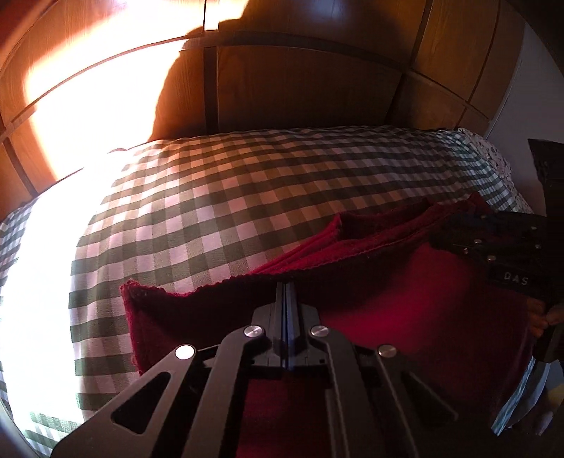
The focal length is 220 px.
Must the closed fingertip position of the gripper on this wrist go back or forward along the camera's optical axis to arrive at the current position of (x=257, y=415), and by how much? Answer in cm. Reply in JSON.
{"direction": "back", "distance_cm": 4.0}

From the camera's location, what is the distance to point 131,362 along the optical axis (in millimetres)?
107

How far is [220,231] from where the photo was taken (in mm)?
174

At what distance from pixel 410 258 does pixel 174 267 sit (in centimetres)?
19.6

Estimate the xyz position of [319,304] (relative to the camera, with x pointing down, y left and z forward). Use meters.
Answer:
(0.047, -0.026, 0.139)

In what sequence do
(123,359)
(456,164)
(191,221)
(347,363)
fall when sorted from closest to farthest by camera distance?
(347,363) < (123,359) < (191,221) < (456,164)

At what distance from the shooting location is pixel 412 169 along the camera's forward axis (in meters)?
0.274

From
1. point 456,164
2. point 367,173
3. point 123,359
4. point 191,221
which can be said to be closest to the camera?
point 123,359

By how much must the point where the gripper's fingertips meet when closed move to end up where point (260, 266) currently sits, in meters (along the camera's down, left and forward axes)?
(-0.011, 0.015, 0.026)

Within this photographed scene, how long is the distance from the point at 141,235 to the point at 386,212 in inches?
9.40

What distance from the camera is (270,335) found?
3.16 inches

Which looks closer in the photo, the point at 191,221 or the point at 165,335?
the point at 165,335

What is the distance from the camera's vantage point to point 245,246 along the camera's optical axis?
0.548 ft

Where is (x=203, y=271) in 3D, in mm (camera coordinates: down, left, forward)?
(27, 57, 152)

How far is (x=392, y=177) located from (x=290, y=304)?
23.5 cm

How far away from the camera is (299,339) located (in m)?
0.077

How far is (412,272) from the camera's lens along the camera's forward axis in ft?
0.503

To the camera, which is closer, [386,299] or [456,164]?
[386,299]

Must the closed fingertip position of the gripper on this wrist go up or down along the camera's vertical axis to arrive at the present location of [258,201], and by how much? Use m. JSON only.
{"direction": "up", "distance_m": 0.066}

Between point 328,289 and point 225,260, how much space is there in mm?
78

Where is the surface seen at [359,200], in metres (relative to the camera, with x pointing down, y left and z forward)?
(-0.036, -0.082, 0.213)

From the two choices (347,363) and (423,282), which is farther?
(423,282)

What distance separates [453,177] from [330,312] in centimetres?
37.2

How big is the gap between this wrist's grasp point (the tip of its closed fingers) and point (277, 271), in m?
0.026

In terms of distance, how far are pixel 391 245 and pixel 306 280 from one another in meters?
0.082

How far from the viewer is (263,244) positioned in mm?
170

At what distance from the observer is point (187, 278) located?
0.148 m
